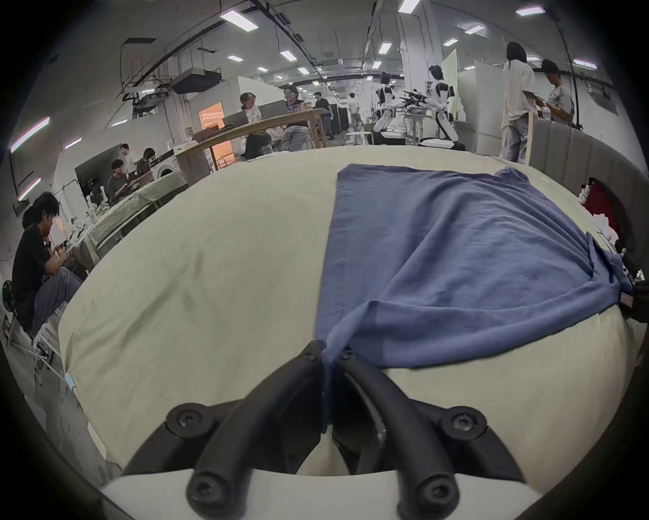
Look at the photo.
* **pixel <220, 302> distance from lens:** 17 cm
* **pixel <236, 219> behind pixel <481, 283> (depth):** 19 cm
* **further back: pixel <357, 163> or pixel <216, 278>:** pixel <357, 163>
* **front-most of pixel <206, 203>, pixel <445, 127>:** pixel <206, 203>
